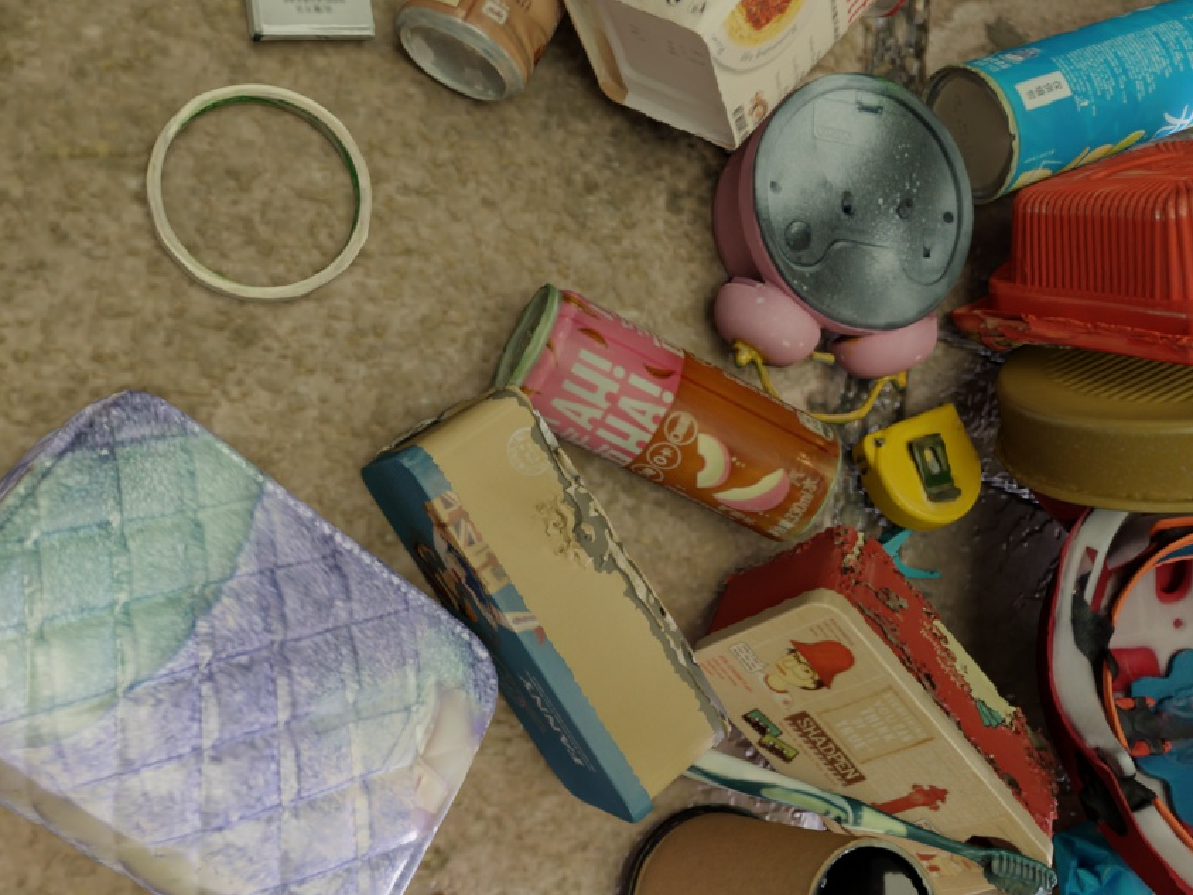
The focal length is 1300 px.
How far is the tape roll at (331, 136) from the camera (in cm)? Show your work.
Endpoints: (145, 192), (372, 192)
Real size ≈ 9.1 cm
Apparent size = 372 - 145 = 227 px
Depth = focal length × real size / apparent size = 1300 × 9.1 / 227 = 52.1 cm
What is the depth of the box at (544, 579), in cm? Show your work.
Endpoints: (431, 419), (671, 781)
Real size ≈ 17.3 cm
Apparent size = √((671 - 431)² + (781 - 419)²) = 434 px
Depth = focal length × real size / apparent size = 1300 × 17.3 / 434 = 51.8 cm
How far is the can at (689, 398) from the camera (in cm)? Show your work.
Endpoints: (510, 336), (825, 502)
Real size ≈ 15.2 cm
Apparent size = √((825 - 510)² + (502 - 336)²) = 356 px
Depth = focal length × real size / apparent size = 1300 × 15.2 / 356 = 55.5 cm
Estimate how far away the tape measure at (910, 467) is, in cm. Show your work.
Endpoints: (866, 494), (976, 450)
Real size ≈ 5.7 cm
Apparent size = √((976 - 866)² + (494 - 450)²) = 118 px
Depth = focal length × real size / apparent size = 1300 × 5.7 / 118 = 62.8 cm
